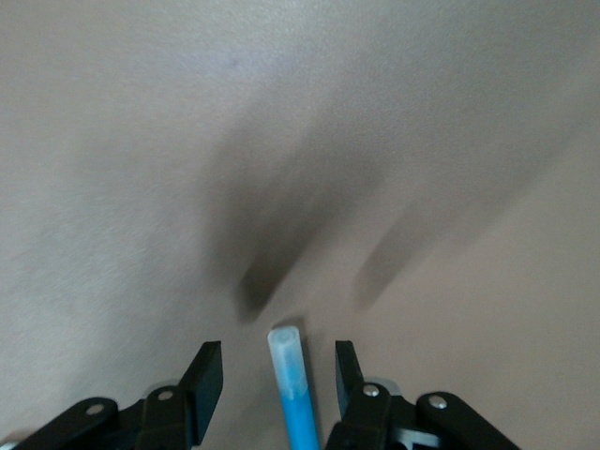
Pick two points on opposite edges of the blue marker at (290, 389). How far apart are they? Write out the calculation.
Actual size ≈ 1.5 cm
Endpoints: (279, 392), (308, 386)
Size in the image = √((308 − 279)² + (392 − 386)²) = 30 px
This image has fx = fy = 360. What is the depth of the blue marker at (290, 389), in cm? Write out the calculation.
Distance = focal length × actual size ÷ size in the image = 360 × 1.5 ÷ 30 = 18.0 cm
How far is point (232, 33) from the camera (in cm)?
13.6
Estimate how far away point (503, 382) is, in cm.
21.3
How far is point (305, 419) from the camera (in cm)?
18.8
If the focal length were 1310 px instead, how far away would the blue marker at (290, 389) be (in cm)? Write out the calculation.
Distance = focal length × actual size ÷ size in the image = 1310 × 1.5 ÷ 30 = 65.5 cm
